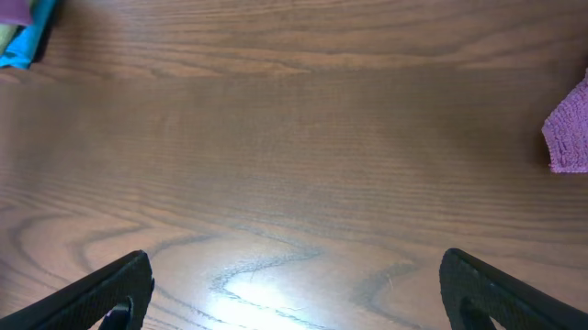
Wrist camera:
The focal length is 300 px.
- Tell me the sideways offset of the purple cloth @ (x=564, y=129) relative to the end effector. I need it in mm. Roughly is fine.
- 213 millimeters right.
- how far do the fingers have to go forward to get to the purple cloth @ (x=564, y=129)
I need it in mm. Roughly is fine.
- Around 151 millimeters.
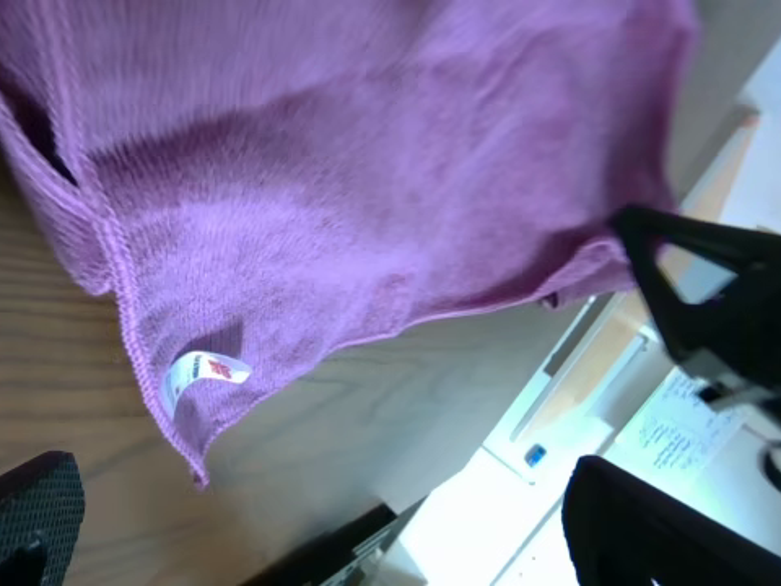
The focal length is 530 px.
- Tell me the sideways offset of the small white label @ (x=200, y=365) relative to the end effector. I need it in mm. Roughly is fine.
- 40 millimeters left.
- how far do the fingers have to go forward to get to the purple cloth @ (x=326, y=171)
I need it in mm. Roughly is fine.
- Around 90 millimeters.
